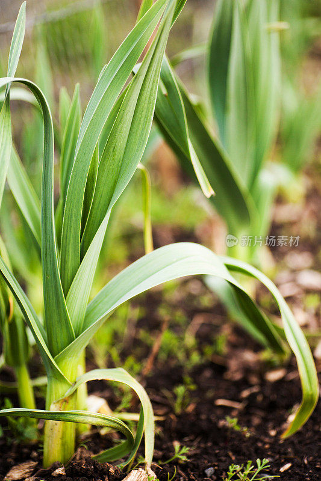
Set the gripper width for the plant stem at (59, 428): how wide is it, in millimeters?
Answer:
The plant stem at (59, 428): about 19 mm.
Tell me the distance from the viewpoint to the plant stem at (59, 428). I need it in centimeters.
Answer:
Looks like 40.4 cm.
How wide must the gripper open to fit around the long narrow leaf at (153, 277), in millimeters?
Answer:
Something like 21 mm.
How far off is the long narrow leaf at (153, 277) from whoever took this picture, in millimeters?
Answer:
Roughly 383 mm from the viewpoint.
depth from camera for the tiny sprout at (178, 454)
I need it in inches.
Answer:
I'd estimate 16.9 in.
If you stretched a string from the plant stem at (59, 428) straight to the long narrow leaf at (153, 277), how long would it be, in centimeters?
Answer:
Somewhere around 12.2 cm.
